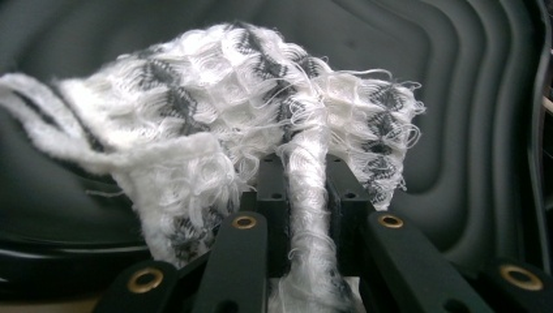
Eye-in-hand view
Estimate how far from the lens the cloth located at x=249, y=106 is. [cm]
10.9

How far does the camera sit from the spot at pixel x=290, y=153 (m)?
0.097

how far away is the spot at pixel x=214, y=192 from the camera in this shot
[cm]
9.7

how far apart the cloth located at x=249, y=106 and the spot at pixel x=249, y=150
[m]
0.017

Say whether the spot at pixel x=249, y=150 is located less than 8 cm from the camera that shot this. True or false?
False.

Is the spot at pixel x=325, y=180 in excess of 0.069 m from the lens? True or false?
True.

